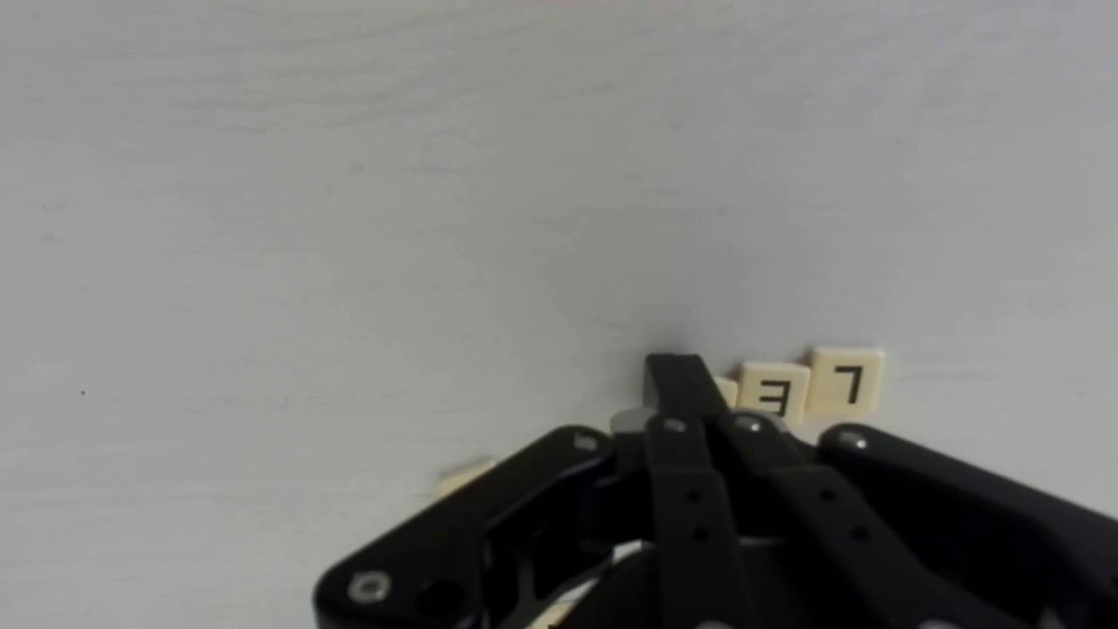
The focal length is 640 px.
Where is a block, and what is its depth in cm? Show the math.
Location: (844, 391)
Endpoints: (811, 379), (880, 384)
Size in pixels = √((880 − 811)² + (384 − 379)²) = 69 px
Physical size ≈ 1.9 cm
Distance = focal length × physical size ÷ size in pixels = 640 × 1.9 ÷ 69 = 17.6 cm
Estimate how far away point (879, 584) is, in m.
0.077
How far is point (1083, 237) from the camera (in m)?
0.161
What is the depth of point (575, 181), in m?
0.156
